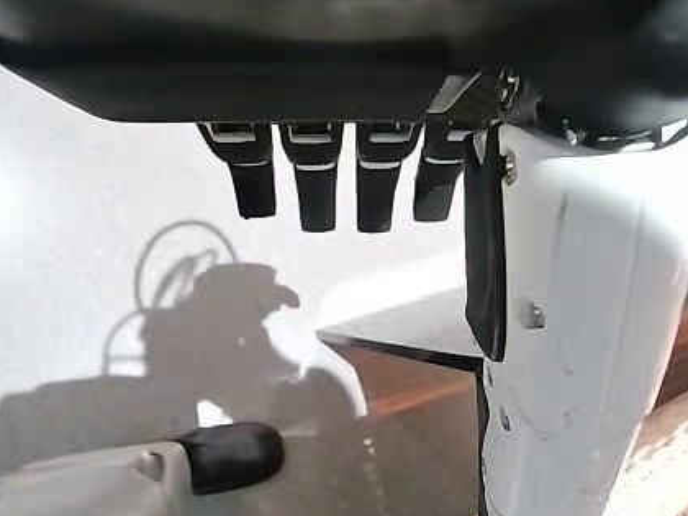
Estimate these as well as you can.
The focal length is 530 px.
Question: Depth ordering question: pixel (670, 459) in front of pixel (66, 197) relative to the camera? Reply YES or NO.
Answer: YES

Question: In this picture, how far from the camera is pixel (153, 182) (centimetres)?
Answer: 55.9

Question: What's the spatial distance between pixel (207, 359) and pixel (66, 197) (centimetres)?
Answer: 21.7

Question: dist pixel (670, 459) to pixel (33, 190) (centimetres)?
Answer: 57.0

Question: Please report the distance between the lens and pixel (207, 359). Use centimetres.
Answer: 55.6

